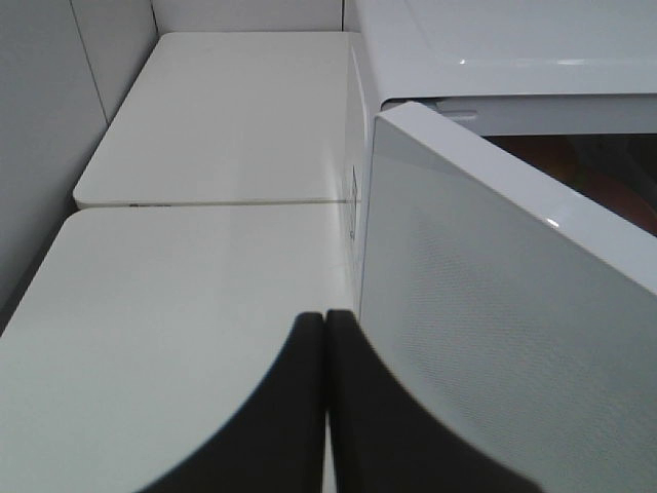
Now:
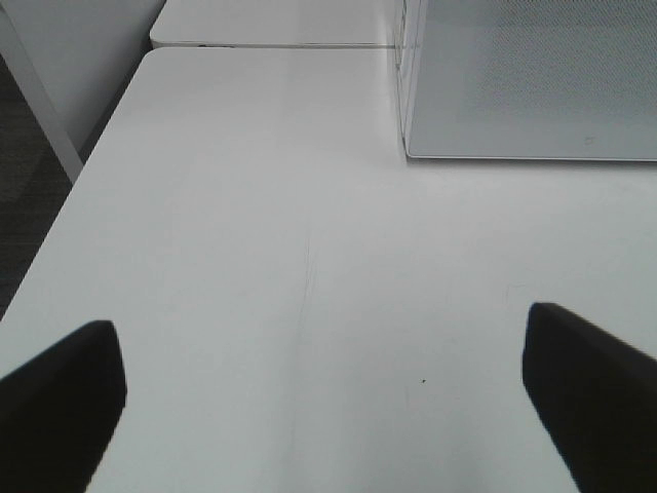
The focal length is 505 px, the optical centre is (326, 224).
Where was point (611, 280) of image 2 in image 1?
out of view
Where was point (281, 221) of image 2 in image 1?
hidden
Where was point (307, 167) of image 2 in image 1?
[250, 375]
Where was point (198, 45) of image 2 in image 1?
[129, 205]
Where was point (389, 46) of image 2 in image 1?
[340, 201]
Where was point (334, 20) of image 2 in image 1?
[280, 169]
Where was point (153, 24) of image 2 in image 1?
[79, 177]
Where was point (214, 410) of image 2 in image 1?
out of view
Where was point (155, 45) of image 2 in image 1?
[79, 206]
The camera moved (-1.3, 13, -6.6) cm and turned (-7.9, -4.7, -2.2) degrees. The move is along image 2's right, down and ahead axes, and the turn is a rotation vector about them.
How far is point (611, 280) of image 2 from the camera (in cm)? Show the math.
Same point in image 1: out of view, so can't triangulate
Estimated depth ≈ 43.5 cm
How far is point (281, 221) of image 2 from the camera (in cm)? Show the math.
Same point in image 1: hidden, so can't triangulate
Estimated depth ≈ 49.1 cm
